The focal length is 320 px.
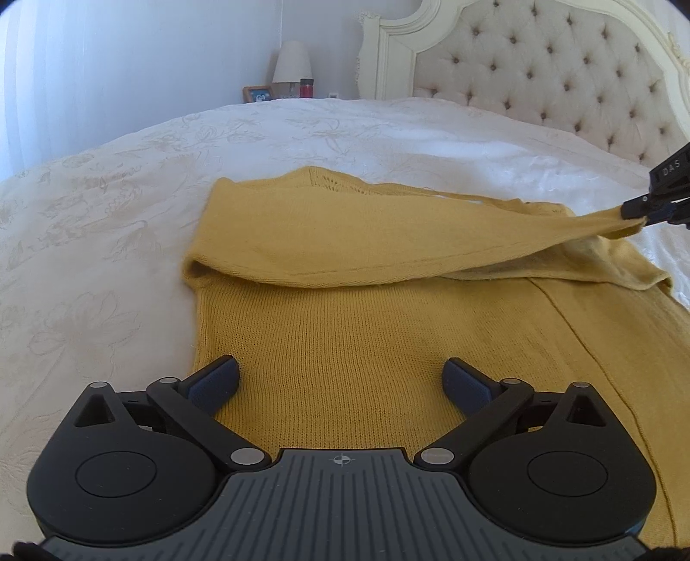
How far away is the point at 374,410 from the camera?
114mm

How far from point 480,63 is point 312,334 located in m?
1.38

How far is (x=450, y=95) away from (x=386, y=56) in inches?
13.63

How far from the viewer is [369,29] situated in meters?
1.11

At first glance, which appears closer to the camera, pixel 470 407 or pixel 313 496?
pixel 313 496

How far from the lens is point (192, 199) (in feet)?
0.81

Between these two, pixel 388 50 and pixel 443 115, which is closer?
pixel 443 115

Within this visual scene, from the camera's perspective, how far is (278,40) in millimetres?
1384

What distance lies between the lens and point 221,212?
215mm

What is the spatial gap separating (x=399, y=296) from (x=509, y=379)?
0.08m

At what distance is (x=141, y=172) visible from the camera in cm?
29.8

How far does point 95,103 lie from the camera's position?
78.0 cm

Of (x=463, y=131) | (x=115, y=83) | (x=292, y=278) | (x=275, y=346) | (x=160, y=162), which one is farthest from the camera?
(x=115, y=83)

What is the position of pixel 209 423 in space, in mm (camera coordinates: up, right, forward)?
(-34, -33, 70)

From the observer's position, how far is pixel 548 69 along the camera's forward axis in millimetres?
839

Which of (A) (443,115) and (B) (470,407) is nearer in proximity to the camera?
(B) (470,407)

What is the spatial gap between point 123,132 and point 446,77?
4.387 ft

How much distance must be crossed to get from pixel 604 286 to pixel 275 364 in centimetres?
24.3

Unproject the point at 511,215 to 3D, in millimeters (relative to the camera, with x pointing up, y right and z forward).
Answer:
(63, 148, 249)

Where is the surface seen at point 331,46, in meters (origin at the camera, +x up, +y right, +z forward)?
(1.233, -0.052, 1.305)

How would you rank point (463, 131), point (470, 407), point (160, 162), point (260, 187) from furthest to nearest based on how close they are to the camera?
point (463, 131) → point (160, 162) → point (260, 187) → point (470, 407)

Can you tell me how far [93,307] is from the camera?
0.457ft

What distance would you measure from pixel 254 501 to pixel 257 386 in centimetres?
7.7
